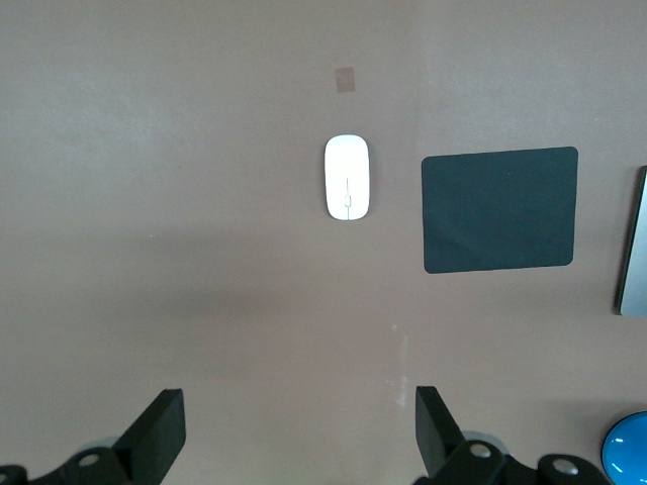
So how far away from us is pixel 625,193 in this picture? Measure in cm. 52.7 centimetres
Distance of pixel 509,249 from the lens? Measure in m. 0.546 metres
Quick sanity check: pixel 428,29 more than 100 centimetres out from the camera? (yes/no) No
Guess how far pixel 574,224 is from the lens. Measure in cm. 53.7 centimetres
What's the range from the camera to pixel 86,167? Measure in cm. 54.7 centimetres
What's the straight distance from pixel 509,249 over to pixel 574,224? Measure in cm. 9.4 centimetres
